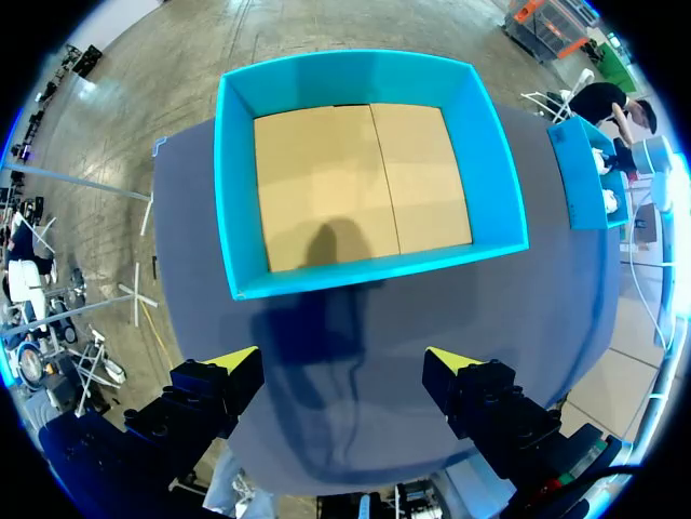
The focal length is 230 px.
Seen from the camera, the empty shoebox near (243, 194) lies at a depth of 0.274 meters.
For the spot at pixel (248, 124) versus the spot at pixel (520, 218), the deeper object is the spot at pixel (248, 124).
The empty shoebox near (243, 194) lies at a distance from the spot at pixel (313, 285) of about 0.164 meters.
Of the spot at pixel (313, 285) and the spot at pixel (327, 301), the one sitting further away is the spot at pixel (327, 301).
The range from the camera to the spot at pixel (262, 100) is 0.282 meters.
From the look of it, the spot at pixel (270, 197) is 0.343 meters from the camera.
The real-world distance between the spot at pixel (520, 218) and the spot at pixel (327, 301) is approximately 0.317 meters.
